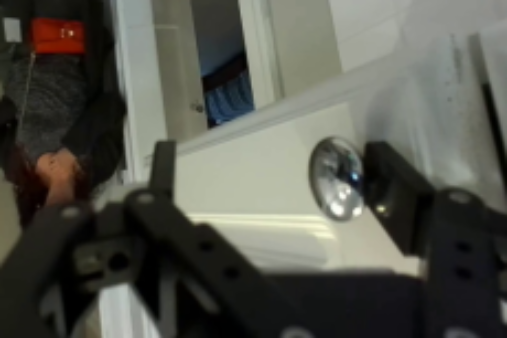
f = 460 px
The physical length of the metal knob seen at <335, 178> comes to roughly 32mm.
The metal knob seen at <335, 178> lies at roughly 175mm from the camera.
